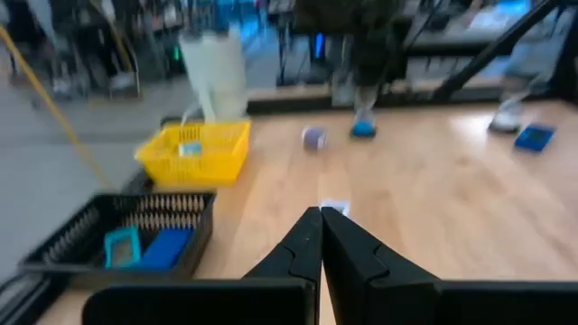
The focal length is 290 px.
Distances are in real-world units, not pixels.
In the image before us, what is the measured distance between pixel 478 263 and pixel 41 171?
3.001 metres

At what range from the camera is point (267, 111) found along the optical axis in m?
0.652

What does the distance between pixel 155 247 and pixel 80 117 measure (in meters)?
3.861

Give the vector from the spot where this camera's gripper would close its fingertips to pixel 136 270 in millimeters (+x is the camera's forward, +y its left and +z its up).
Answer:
(141, 144, -71)

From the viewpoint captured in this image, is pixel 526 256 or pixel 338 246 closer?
pixel 338 246

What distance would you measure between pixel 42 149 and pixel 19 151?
225mm

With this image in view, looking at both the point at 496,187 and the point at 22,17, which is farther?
the point at 22,17

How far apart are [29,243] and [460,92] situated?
7.083ft

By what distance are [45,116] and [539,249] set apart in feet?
14.982

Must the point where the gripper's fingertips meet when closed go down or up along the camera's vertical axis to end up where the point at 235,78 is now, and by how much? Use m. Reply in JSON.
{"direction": "up", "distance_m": 0.178}

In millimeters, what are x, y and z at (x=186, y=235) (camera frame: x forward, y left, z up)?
(322, 116, -77)

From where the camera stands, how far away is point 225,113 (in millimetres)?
554

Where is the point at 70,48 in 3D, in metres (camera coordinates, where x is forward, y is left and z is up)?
(3.277, 2.498, 1.330)

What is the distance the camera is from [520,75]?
43.6 cm

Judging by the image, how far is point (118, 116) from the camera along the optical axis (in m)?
3.252

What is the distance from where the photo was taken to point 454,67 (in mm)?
818

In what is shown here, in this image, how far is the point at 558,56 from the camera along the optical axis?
536 mm

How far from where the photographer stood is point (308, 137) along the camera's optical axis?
1.606 ft

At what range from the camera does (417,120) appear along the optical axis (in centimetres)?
55.5

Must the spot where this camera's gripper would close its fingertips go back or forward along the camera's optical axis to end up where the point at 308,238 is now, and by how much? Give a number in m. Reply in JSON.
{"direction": "back", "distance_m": 0.032}

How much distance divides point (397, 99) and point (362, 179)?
0.278 m

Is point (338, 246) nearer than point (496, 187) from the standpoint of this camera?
Yes

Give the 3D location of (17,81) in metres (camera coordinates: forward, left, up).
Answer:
(4.131, 3.902, 1.198)

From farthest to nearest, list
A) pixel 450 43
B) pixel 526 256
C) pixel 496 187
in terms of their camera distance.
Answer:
pixel 450 43, pixel 496 187, pixel 526 256

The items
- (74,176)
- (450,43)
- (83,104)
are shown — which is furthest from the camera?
(83,104)

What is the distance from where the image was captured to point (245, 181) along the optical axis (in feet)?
1.434

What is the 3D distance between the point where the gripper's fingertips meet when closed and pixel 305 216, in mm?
15
